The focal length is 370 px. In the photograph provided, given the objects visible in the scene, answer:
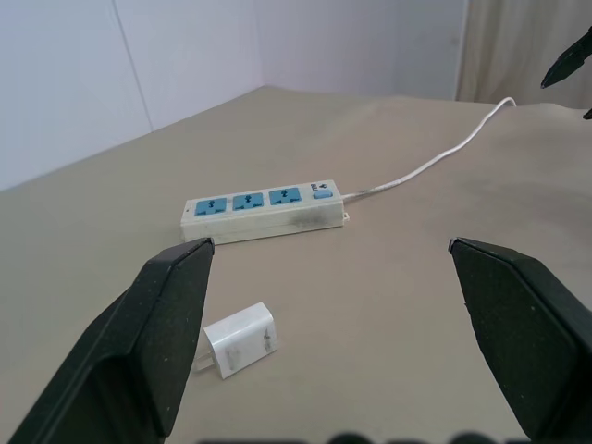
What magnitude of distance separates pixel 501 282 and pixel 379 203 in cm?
36.4

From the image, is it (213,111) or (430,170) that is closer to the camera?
(430,170)

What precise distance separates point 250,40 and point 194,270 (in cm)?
91.1

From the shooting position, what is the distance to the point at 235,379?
0.831 feet

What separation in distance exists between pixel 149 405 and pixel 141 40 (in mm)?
759

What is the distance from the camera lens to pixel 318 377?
24.9cm

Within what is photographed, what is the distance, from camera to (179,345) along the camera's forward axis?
7.6cm

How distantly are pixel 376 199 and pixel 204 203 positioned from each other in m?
0.202

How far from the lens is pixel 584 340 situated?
0.191 feet

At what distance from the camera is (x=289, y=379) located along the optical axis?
0.819 ft

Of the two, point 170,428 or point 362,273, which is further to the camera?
point 362,273

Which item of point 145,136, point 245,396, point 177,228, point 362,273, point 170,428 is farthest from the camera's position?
point 145,136

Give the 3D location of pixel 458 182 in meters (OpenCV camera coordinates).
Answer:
(0.206, -0.052, 0.461)

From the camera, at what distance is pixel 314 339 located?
0.904 ft

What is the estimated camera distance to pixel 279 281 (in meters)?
0.336

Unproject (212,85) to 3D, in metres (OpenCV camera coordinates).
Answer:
(-0.189, -0.313, 0.822)

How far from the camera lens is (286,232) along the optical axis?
39.6 centimetres

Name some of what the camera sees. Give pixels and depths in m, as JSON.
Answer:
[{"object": "charger", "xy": [241, 339], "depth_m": 0.247}]
